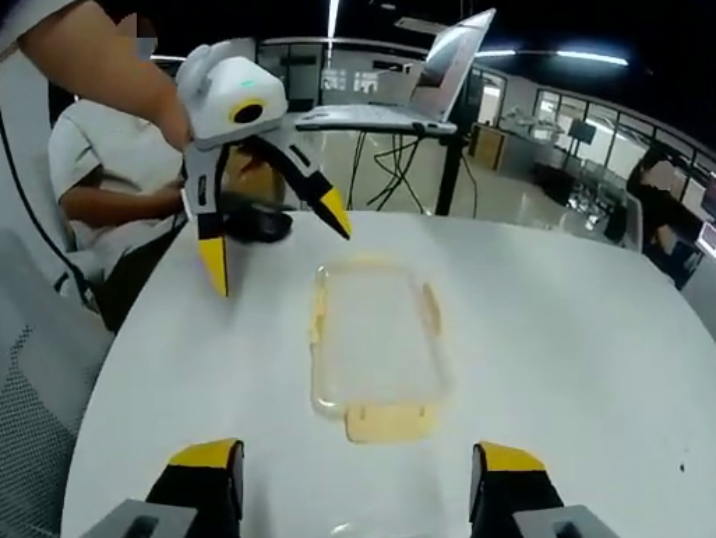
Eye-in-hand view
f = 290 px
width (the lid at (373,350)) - 0.113 m
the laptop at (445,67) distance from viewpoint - 0.400 m
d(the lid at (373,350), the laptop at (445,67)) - 0.524 m
